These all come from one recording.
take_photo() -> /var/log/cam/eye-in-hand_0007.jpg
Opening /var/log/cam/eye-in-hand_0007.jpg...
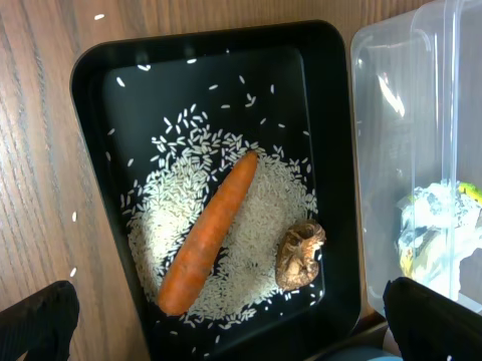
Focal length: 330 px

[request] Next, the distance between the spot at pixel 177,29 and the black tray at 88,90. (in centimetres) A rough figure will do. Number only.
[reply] 7
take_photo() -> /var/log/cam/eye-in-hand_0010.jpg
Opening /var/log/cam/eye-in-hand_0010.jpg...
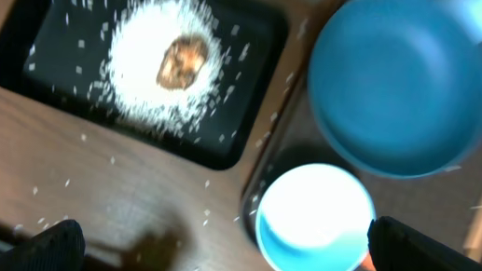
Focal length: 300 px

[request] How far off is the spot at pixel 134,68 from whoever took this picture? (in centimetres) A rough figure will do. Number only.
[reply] 33
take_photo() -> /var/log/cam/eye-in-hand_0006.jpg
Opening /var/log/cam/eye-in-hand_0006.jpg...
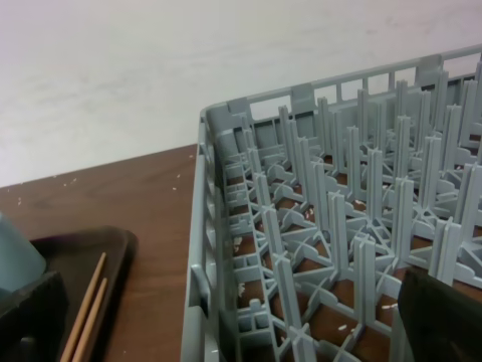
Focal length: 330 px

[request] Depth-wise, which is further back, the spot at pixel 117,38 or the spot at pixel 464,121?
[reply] spot at pixel 117,38
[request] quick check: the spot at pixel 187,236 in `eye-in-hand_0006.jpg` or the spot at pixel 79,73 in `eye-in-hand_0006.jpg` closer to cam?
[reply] spot at pixel 187,236 in `eye-in-hand_0006.jpg`
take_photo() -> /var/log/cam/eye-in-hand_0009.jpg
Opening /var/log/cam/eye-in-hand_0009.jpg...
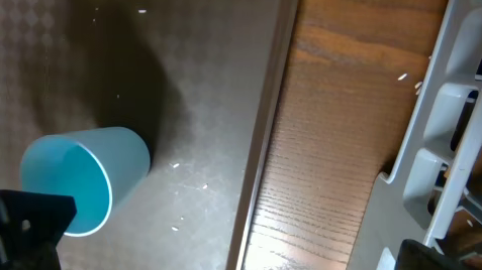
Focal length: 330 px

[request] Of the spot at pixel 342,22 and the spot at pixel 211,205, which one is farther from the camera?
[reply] spot at pixel 211,205
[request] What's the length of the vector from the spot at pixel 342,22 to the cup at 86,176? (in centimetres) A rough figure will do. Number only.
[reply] 24
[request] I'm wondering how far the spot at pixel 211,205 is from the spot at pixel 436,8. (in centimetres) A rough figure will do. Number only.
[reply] 24
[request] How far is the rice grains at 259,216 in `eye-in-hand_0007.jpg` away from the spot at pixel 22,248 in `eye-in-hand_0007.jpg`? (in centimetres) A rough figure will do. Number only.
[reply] 17
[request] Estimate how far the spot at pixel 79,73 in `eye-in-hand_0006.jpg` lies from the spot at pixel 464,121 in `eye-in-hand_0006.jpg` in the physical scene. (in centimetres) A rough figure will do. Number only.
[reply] 58
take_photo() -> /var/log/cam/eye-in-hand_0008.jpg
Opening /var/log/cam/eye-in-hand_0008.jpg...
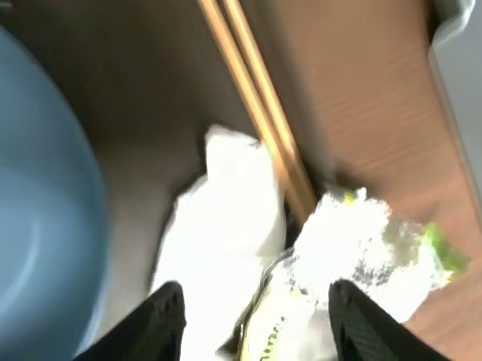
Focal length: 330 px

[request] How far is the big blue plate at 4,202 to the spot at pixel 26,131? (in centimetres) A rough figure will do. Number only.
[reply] 4
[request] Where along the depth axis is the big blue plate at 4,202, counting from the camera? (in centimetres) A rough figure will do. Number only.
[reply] 16
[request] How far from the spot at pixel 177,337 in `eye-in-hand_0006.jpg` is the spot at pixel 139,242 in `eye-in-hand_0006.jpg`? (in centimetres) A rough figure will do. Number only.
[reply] 15
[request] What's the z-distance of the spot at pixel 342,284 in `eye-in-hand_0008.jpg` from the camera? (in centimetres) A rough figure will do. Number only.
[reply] 8
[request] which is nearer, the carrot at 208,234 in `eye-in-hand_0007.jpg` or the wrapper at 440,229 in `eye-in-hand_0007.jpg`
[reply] carrot
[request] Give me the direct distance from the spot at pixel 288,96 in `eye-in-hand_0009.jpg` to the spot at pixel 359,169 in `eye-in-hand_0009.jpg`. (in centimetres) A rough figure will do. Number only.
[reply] 8
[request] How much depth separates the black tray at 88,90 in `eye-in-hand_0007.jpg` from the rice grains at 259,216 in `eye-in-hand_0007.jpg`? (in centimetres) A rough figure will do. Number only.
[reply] 7
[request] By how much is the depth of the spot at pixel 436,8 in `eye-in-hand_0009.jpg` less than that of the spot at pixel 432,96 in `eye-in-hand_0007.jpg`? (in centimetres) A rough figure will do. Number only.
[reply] 9
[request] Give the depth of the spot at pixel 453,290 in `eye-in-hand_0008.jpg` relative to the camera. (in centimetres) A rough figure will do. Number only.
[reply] 22
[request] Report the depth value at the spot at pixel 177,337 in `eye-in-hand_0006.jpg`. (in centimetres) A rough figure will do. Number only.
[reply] 27
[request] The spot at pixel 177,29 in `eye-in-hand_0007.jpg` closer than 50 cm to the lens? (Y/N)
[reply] Y.
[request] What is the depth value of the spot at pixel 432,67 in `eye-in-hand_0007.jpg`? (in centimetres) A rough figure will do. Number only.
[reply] 33
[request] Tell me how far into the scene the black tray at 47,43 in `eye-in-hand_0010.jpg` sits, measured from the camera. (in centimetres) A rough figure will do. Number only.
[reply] 32
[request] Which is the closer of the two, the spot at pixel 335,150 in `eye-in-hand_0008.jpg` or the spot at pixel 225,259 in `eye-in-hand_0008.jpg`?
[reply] spot at pixel 225,259 in `eye-in-hand_0008.jpg`
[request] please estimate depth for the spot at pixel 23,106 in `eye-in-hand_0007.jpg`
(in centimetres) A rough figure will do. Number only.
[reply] 19
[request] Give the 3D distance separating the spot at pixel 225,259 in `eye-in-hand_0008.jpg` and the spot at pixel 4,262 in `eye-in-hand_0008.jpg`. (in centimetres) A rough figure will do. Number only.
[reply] 11
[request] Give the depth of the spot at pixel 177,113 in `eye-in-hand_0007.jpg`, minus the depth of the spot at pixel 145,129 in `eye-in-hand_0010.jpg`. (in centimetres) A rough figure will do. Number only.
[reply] -10
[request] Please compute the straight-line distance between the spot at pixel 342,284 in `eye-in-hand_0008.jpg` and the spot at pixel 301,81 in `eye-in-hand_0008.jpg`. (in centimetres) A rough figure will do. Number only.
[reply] 14
